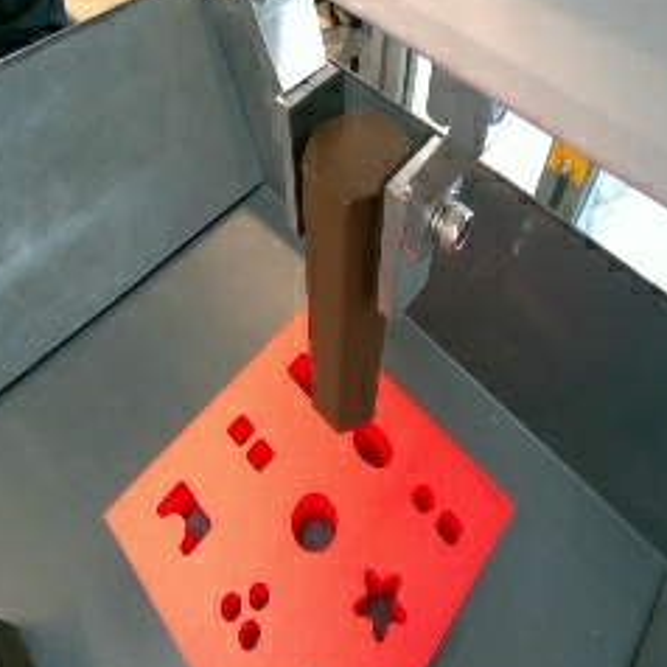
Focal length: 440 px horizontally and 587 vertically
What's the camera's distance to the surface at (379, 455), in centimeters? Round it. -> About 40 cm.
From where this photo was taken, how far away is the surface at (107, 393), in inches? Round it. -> Somewhere near 18 in.
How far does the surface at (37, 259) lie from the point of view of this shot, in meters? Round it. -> The surface at (37, 259) sits about 0.45 m away.
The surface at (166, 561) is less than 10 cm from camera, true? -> No.
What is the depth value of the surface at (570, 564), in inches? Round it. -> Depth: 15 in.
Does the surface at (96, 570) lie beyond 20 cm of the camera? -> Yes.
